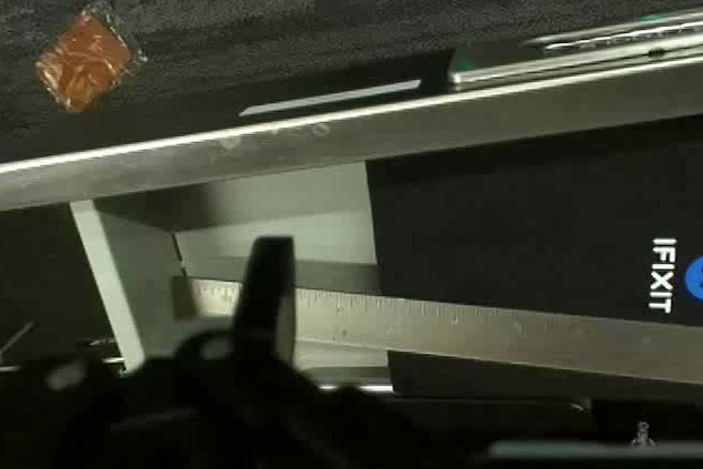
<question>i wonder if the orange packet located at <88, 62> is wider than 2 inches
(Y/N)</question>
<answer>Y</answer>
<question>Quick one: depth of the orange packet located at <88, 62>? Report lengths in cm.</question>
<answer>114.1 centimeters</answer>
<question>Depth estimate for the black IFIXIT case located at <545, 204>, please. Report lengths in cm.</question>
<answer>31.6 centimeters</answer>
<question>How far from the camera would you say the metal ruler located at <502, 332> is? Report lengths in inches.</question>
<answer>13.2 inches</answer>
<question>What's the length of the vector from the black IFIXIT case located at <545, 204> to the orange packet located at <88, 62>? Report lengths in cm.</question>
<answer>97.4 centimeters</answer>
